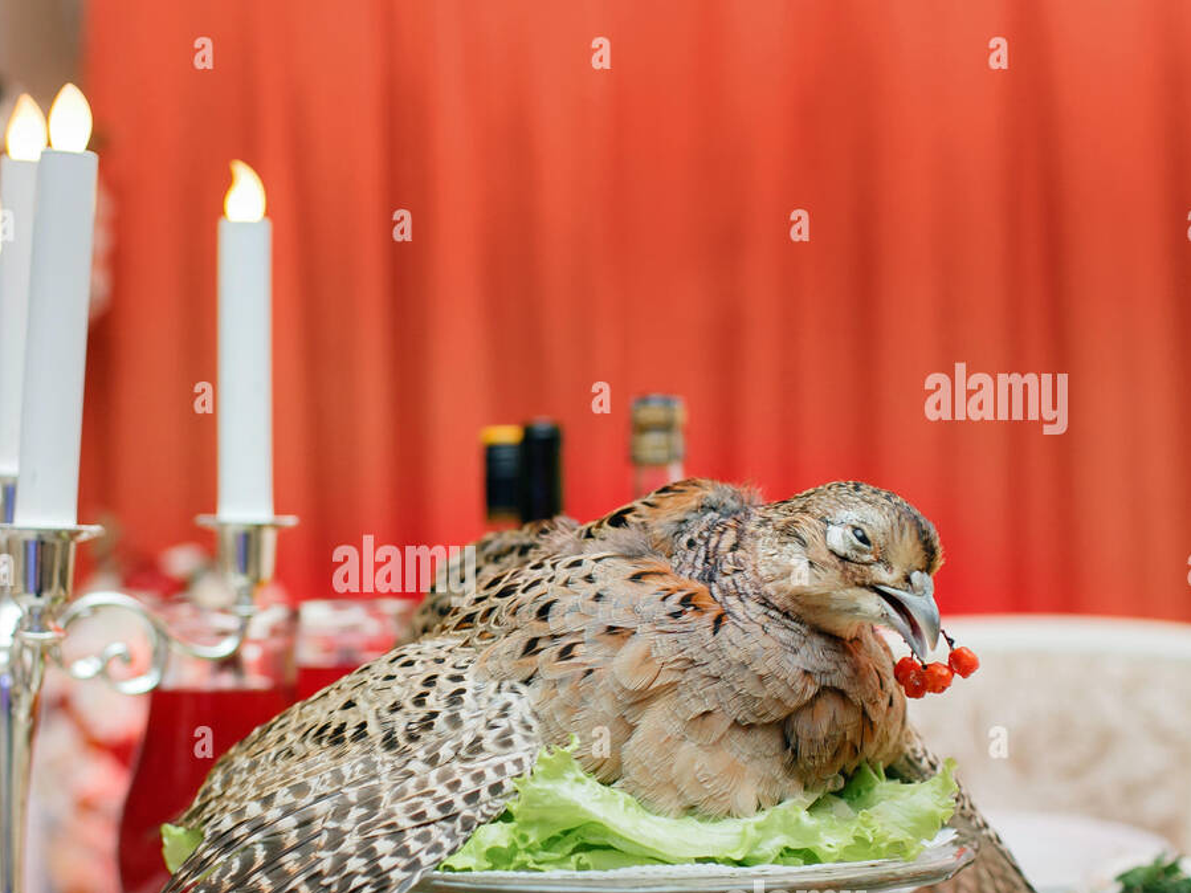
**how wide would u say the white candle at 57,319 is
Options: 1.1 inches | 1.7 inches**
1.1 inches

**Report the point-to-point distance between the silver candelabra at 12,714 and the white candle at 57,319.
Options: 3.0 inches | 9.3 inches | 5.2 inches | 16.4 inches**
9.3 inches

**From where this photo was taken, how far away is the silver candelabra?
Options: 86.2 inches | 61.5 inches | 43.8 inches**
43.8 inches

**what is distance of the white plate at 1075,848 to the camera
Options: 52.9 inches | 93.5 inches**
52.9 inches

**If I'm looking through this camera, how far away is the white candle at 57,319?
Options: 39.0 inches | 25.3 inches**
39.0 inches

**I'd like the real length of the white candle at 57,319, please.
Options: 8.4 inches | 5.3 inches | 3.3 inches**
8.4 inches

